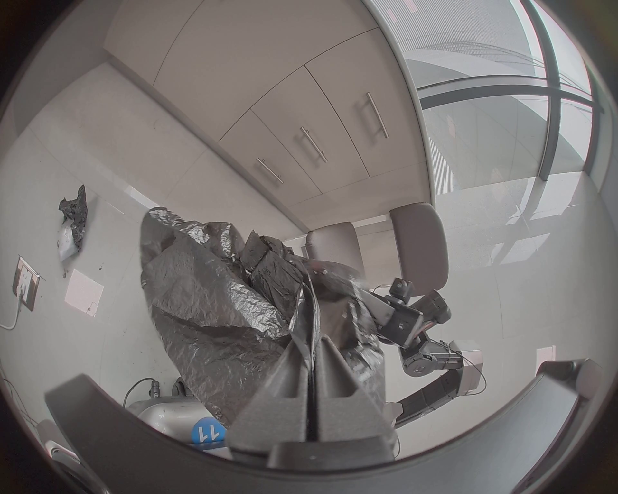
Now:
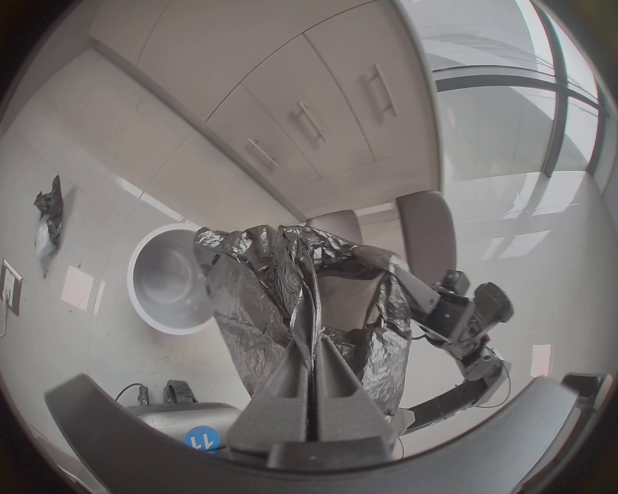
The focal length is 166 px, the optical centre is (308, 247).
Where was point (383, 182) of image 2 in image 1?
[378, 196]
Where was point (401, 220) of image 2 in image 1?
[395, 231]
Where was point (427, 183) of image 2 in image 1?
[419, 195]
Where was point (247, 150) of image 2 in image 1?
[255, 168]
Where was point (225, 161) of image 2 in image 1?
[235, 177]
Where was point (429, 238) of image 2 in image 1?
[421, 246]
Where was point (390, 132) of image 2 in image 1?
[382, 151]
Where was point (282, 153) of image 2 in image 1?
[286, 171]
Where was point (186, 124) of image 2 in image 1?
[200, 142]
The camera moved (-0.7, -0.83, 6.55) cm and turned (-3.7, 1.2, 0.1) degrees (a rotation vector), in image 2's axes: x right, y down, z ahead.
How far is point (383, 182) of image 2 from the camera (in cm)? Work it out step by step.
Same point in image 1: (378, 196)
Lens distortion: too large to triangulate
Depth by eye: about 60.7 cm
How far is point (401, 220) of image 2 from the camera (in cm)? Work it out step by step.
Same point in image 1: (395, 231)
Lens distortion: too large to triangulate
Depth by eye: about 57.7 cm
